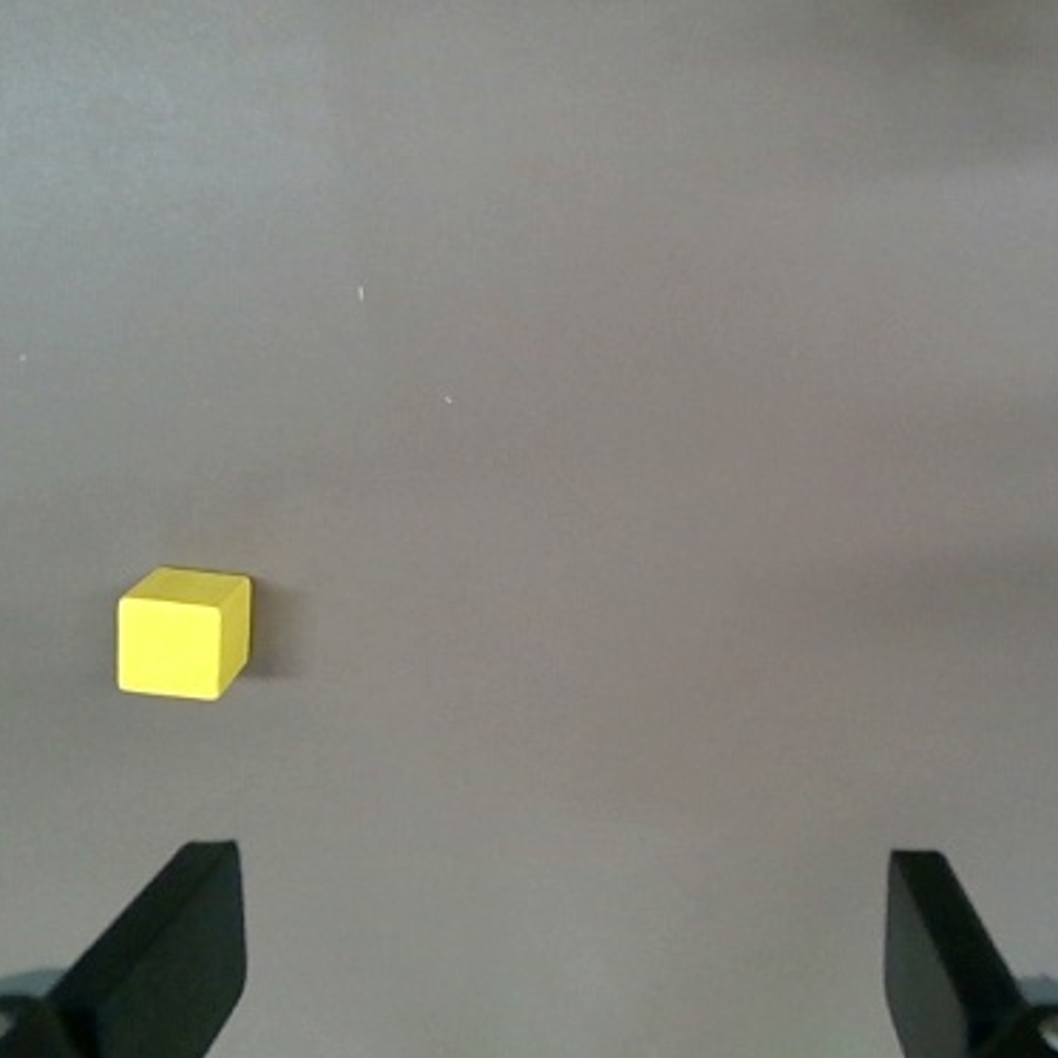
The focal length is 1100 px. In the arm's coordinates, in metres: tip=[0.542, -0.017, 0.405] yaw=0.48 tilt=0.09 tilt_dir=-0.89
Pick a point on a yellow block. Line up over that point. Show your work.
Yellow block: at (182, 616)
Spot straight below the gripper: (603, 430)
Offset right in the picture ~ -0.204 m
Offset up in the picture ~ -0.081 m
Picture right, in the arm's axes = (cos(yaw), sin(yaw)) = (cos(0.48), sin(0.48)) = (0.887, 0.462)
Picture up, in the arm's axes = (-sin(yaw), cos(yaw)) = (-0.462, 0.887)
Move = offset right * picture right + offset up * picture up = -0.204 * (0.887, 0.462) + (-0.081) * (-0.462, 0.887) = (-0.144, -0.166) m
Goal = tip + move = (0.542, -0.017) + (-0.144, -0.166) = (0.398, -0.183) m
Length of the move = sqrt((-0.144)**2 + (-0.166)**2) = 0.220 m
Lined up before the move (within 0.02 m)? 0.220 >= 0.02, so no
